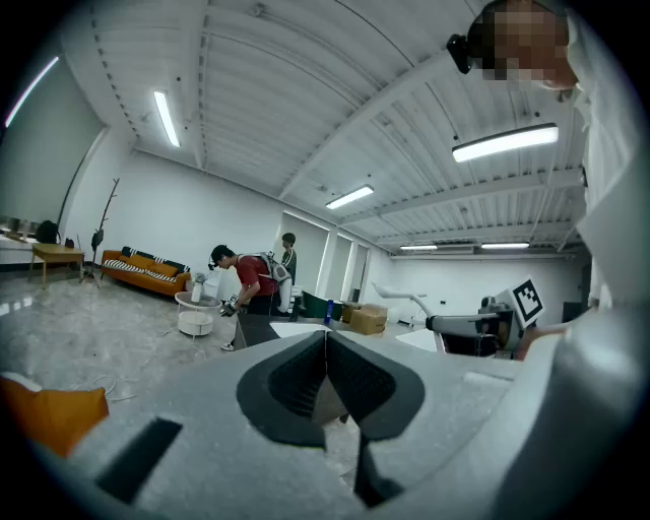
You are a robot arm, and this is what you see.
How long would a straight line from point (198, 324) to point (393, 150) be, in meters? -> 3.35m
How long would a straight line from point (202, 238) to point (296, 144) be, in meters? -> 2.64m
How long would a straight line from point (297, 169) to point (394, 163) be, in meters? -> 1.69m
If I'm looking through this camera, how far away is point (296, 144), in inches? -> 78in
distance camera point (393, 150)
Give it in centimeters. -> 174cm
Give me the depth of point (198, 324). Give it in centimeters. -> 145cm
